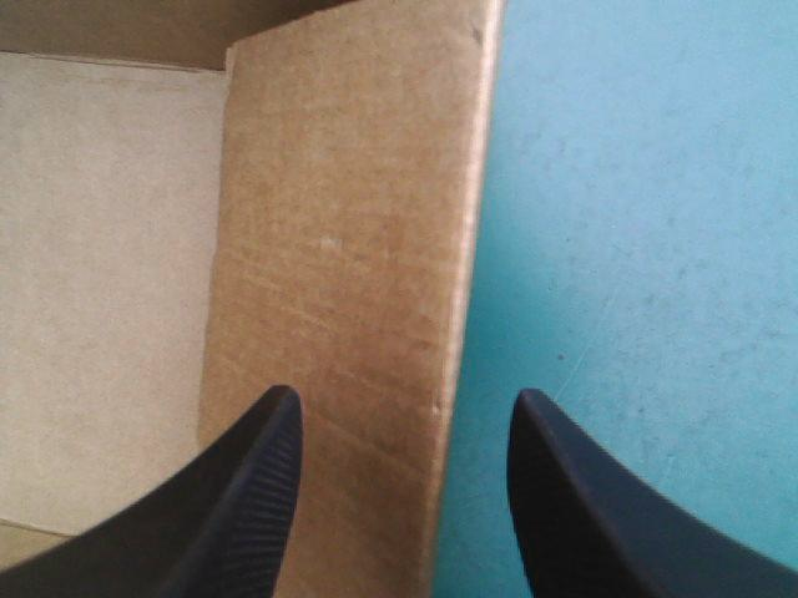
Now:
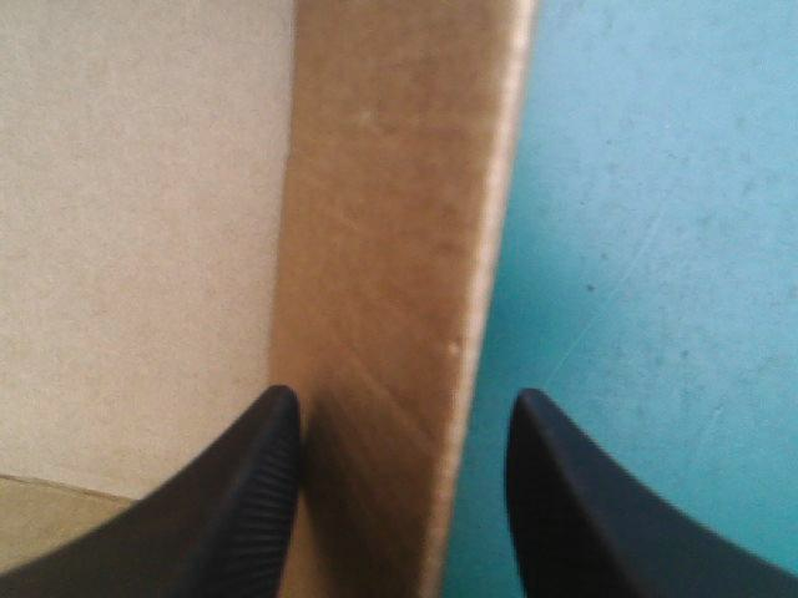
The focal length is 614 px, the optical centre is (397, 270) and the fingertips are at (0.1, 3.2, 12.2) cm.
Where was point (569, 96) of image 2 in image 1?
[533, 205]
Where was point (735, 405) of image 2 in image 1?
[685, 452]
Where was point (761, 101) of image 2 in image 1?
[687, 205]
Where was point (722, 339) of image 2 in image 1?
[671, 397]
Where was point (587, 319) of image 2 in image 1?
[560, 383]
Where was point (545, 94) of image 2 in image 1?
[514, 203]
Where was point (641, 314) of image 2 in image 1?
[603, 378]
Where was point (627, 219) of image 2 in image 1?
[587, 301]
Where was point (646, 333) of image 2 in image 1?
[609, 393]
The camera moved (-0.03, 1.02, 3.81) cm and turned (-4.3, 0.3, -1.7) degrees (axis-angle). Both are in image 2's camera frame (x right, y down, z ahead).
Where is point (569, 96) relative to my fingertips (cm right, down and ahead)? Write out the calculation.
In image 1: (533, 205)
Lens distortion: small
Corrected for the turn = (533, 205) rotated by (4.3, -0.3, 1.7) degrees = (534, 162)
Parallax in y = 162 - 96 = 66 px
Pixels from centre = 162 - 270 = -108 px
Depth = (focal length * move down - pixels from centre * move ahead) / parallax = (614 * 1.02 - (-108) * 3.81) / 66 = (626.28 - (-411.48)) / 66 = 1037.76 / 66 = 15.7 cm
Right of the camera = (x - centre x) * depth / focal length = (569 - 397) * 15.7 / 614 = 4.4 cm
Down from the camera = (y - centre y) * depth / focal length = (96 - 270) * 15.7 / 614 = -4.4 cm
Offset = (right, down, depth) - fingertips = (4.4, -4.4, 15.7) - (0.1, 3.2, 12.2) = (4.3, -7.6, 3.5) cm
Between the fingers? no
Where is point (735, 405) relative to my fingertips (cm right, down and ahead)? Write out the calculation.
In image 1: (685, 452)
Lens distortion: small
Corrected for the turn = (685, 452) rotated by (4.3, -0.3, 1.7) degrees = (671, 411)
Parallax in x = 671 - 735 = -64 px
Pixels from centre = 671 - 397 = 274 px
Depth = (focal length * move right - pixels from centre * move ahead) / parallax = (614 * (-0.03) - 274 * 3.81) / (-64) = (-18.42 - 1043.94) / (-64) = -1062.36 / (-64) = 16.6 cm
Right of the camera = (x - centre x) * depth / focal length = (735 - 397) * 16.6 / 614 = 9.1 cm
Down from the camera = (y - centre y) * depth / focal length = (405 - 270) * 16.6 / 614 = 3.6 cm
Offset = (right, down, depth) - fingertips = (9.1, 3.6, 16.6) - (0.1, 3.2, 12.2) = (9.0, 0.4, 4.4) cm
Between the fingers? no
